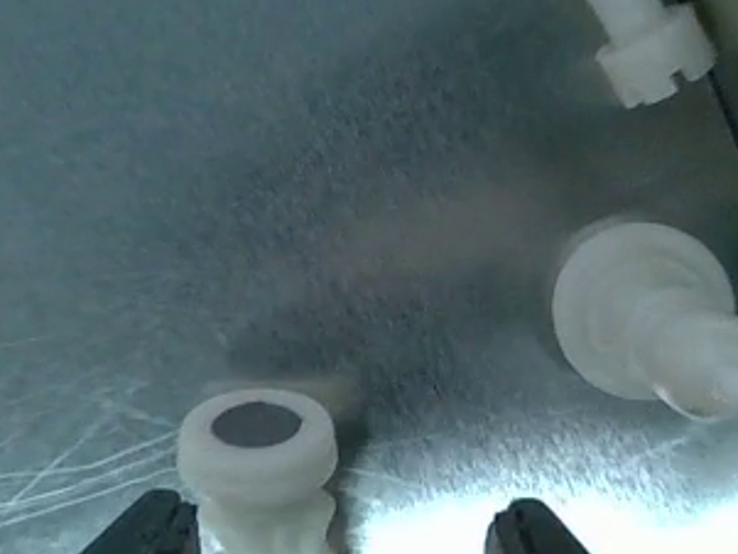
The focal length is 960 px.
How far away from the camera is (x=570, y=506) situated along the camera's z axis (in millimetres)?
117

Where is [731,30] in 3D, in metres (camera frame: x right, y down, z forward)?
(0.038, -0.026, 0.099)

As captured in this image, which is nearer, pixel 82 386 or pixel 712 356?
pixel 712 356

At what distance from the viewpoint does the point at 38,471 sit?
120 mm

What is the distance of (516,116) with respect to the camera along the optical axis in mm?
110

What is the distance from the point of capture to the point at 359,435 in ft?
0.38

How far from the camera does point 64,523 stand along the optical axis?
0.12m

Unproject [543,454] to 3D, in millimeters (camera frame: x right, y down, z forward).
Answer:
(21, 21, 117)

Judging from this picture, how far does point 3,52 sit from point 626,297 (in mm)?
77

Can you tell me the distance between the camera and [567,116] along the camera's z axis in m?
0.11

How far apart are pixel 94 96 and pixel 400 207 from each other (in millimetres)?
39

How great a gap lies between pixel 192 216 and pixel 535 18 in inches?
1.81

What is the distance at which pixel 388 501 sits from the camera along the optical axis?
0.388 feet

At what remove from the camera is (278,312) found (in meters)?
0.12

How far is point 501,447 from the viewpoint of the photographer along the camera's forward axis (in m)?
0.12

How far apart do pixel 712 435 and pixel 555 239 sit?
3.0 centimetres

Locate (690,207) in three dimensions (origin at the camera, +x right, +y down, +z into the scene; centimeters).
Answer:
(3.7, -0.8, 11.0)

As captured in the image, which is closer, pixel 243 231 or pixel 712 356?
pixel 712 356

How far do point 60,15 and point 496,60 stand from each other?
5.1 centimetres

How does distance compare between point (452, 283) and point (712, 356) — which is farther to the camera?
point (452, 283)

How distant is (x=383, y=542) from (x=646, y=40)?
2.60 inches
